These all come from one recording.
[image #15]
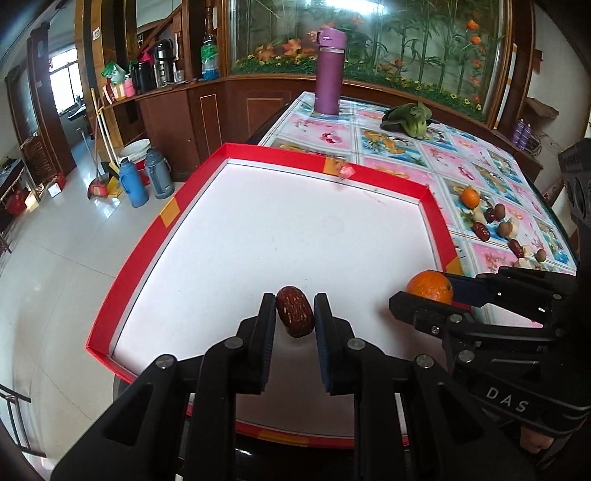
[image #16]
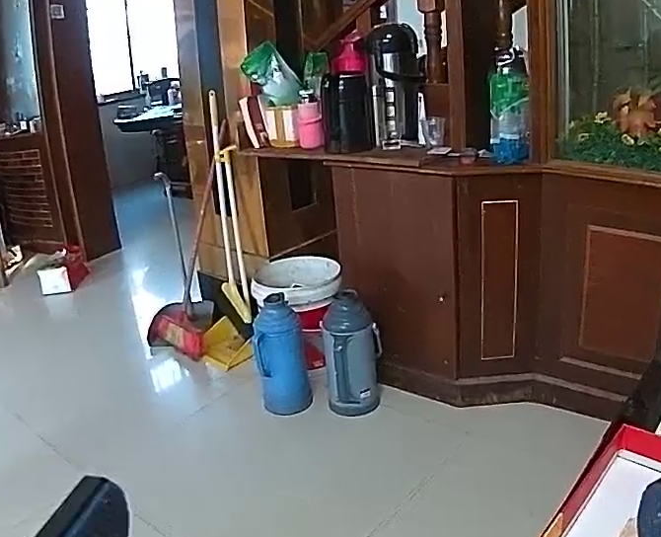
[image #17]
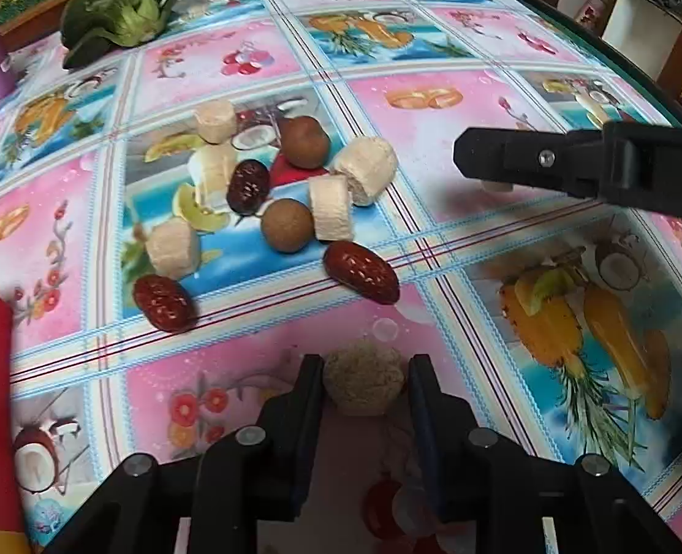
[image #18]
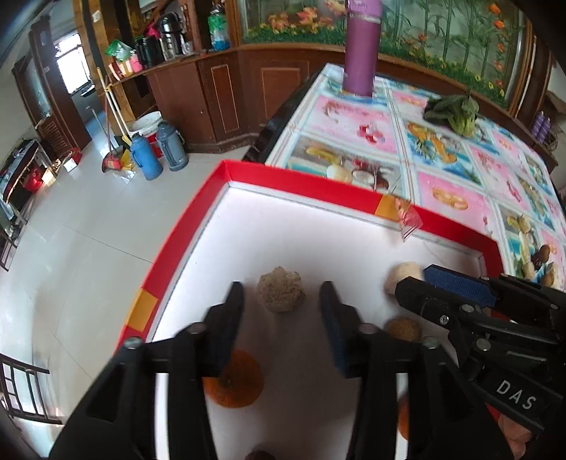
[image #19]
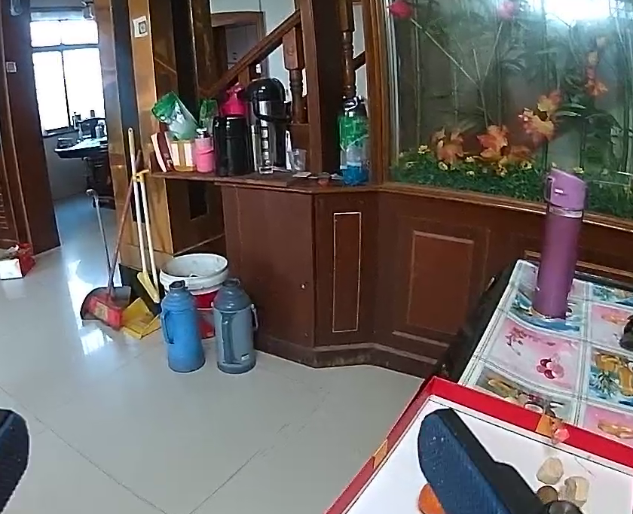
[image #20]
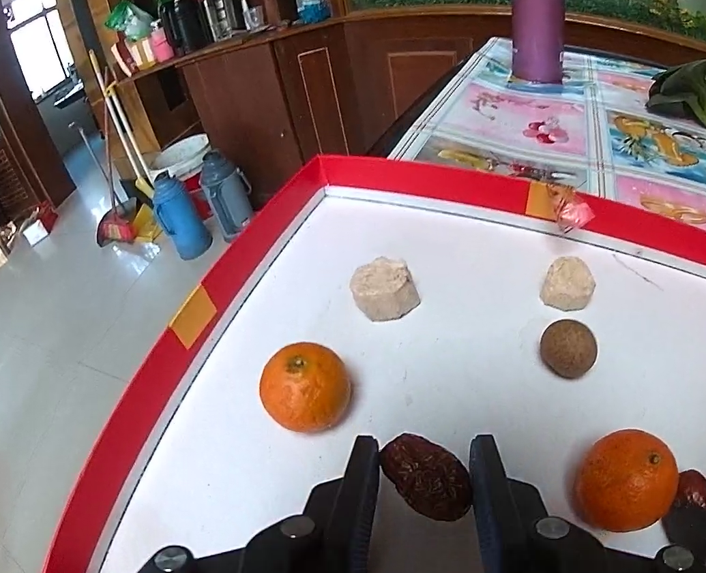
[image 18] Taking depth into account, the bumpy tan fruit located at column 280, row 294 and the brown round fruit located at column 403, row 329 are seven centimetres apart.
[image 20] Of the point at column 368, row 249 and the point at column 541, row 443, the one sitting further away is the point at column 368, row 249.
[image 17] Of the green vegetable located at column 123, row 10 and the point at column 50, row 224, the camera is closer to the point at column 50, row 224.
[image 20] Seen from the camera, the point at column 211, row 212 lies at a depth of one hundred sixty-six centimetres.
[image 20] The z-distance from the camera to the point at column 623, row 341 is fifteen centimetres.
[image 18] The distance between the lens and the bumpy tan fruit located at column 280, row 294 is eleven centimetres.
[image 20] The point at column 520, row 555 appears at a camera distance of six centimetres.
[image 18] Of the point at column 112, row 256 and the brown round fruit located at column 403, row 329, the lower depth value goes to the brown round fruit located at column 403, row 329.
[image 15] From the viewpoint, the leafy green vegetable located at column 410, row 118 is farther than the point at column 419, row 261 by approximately twenty centimetres.
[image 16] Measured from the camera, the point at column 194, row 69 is two hundred fifteen centimetres away.
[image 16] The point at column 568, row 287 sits one hundred fifty-nine centimetres from the camera.
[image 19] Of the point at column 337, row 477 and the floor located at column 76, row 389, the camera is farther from the floor located at column 76, row 389.
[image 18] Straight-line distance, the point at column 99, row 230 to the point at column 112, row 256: thirty-two centimetres.
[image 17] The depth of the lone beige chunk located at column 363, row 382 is eleven centimetres.
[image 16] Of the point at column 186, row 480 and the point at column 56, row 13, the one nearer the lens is the point at column 186, row 480.
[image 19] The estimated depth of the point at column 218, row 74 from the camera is two hundred sixteen centimetres.
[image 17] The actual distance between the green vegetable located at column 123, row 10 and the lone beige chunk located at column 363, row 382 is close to thirty-six centimetres.
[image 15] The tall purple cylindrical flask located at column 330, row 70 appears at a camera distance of thirty-nine centimetres.
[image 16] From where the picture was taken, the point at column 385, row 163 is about one hundred sixty-four centimetres away.
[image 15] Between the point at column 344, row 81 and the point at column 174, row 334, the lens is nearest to the point at column 174, row 334.
